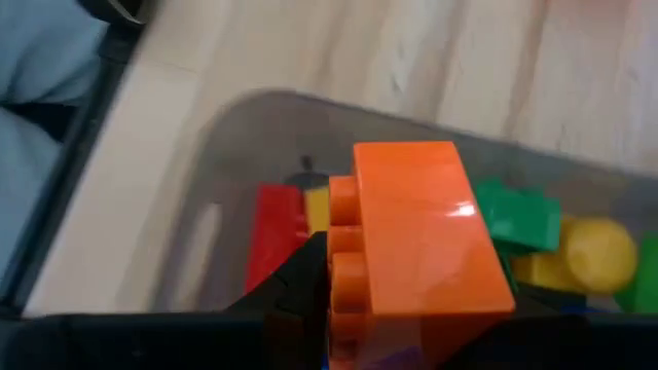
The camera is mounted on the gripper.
What's the camera depth reading for the surface at <528, 109>? Answer in millimetres. Use a full sentence.
Answer:
From the lens, the surface at <528, 109> is about 193 millimetres away.
How far is the orange brick at <417, 231> to the surface at <511, 23>? Answer in millimetres. Use a full sentence.
Answer:
The surface at <511, 23> lies at a distance from the orange brick at <417, 231> of about 198 millimetres.
How much distance separates the camera from the surface at <511, 23>? Answer in millimetres. Use a full sentence.
Answer:
Seen from the camera, the surface at <511, 23> lies at a depth of 202 millimetres.
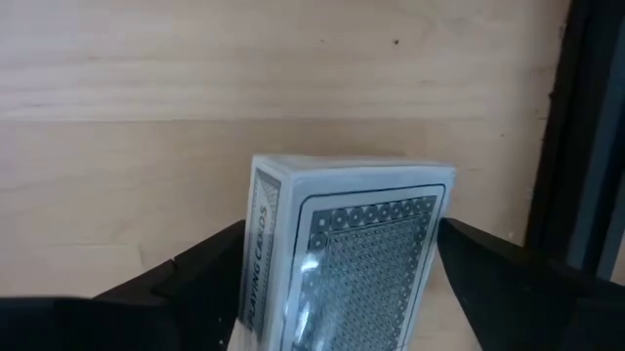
What's the camera depth reading for the card deck at <348, 243>? Answer in millimetres. Use a full sentence.
Answer:
From the lens, the card deck at <348, 243> is about 86 millimetres away.
How far is the surface at <311, 155> to the card deck at <348, 243>? Answer in millimetres. Use a full sentence.
Answer:
The card deck at <348, 243> lies at a distance from the surface at <311, 155> of about 38 millimetres.
How much distance separates the camera from the surface at <182, 16>? Answer in millimetres. Use a full sentence.
Answer:
Seen from the camera, the surface at <182, 16> lies at a depth of 98 millimetres.
